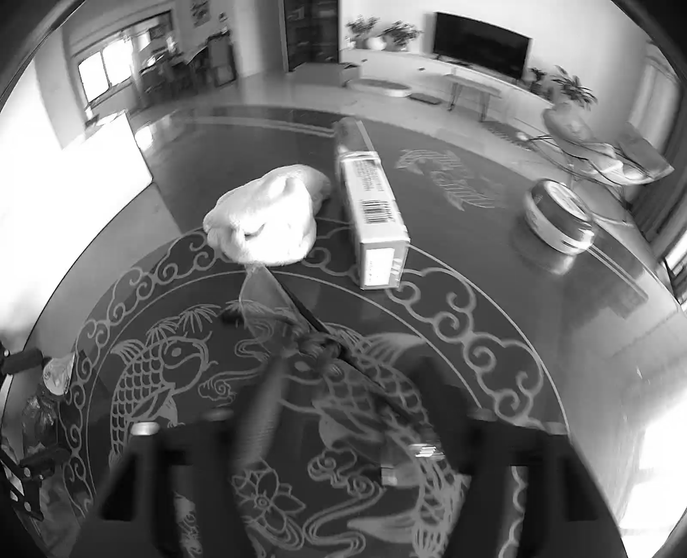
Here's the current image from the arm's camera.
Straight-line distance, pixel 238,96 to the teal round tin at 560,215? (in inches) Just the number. 126.7
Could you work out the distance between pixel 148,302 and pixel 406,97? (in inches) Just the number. 98.8
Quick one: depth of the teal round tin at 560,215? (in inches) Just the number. 6.2
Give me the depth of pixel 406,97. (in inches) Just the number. 71.6
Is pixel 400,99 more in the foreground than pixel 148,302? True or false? False.
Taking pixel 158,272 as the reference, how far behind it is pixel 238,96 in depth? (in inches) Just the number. 76.9
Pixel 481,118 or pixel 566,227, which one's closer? pixel 566,227
